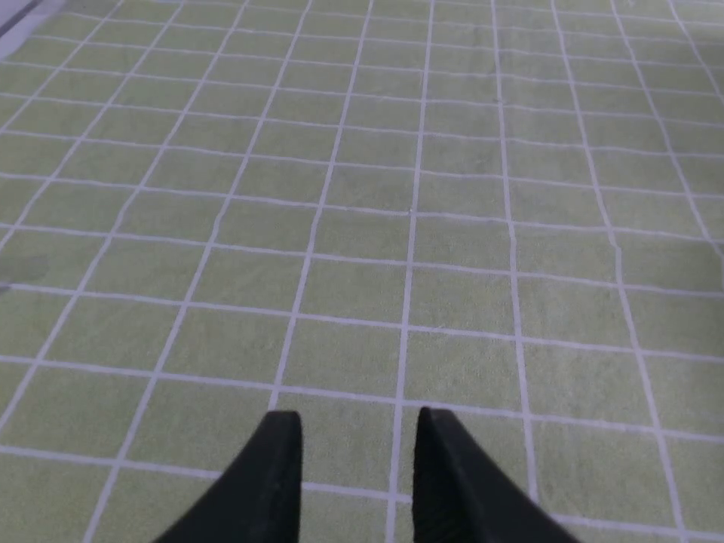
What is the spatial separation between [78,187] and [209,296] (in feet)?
0.395

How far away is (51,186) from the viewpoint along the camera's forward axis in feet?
1.235

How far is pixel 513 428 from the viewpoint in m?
0.271

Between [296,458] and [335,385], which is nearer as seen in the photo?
[296,458]

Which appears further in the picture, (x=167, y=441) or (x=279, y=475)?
(x=167, y=441)

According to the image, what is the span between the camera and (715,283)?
338 mm

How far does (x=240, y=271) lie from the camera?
0.333 metres

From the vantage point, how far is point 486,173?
40.3cm

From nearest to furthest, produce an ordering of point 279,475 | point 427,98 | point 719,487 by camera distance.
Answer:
point 279,475, point 719,487, point 427,98

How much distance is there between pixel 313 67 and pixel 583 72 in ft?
0.631

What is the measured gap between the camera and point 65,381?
0.912 ft

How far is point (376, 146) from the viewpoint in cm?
41.9

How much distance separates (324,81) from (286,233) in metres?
0.164

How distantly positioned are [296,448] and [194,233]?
267 mm

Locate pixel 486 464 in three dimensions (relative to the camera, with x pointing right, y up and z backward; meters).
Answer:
(0.017, -0.026, -0.093)

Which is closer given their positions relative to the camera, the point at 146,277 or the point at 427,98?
the point at 146,277

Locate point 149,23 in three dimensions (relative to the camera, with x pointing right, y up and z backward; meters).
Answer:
(-0.168, 0.197, -0.538)

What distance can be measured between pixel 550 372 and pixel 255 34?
14.43 inches

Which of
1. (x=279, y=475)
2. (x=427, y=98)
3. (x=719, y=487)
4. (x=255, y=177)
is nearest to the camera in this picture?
(x=279, y=475)

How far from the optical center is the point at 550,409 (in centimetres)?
27.8

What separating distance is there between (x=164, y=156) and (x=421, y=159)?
0.504ft

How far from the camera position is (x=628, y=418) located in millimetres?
276

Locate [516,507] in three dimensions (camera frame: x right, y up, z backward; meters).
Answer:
(0.019, -0.029, -0.084)
